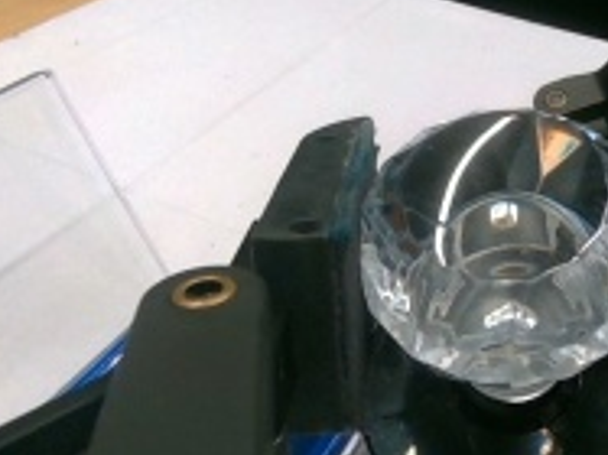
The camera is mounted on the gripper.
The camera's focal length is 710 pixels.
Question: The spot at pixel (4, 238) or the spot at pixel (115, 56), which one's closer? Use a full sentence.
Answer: In this photo, of the spot at pixel (115, 56) and the spot at pixel (4, 238), the one closer to the camera is the spot at pixel (4, 238).

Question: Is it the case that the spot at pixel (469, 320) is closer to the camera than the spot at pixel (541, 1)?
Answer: Yes.

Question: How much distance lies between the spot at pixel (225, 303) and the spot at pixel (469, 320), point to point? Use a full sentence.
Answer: The spot at pixel (469, 320) lies at a distance from the spot at pixel (225, 303) of about 2.8cm.

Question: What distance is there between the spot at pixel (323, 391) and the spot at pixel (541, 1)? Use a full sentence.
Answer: The distance separating the spot at pixel (323, 391) and the spot at pixel (541, 1) is roughly 73.6cm.

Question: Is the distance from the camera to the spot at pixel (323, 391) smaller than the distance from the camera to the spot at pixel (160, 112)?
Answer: Yes.

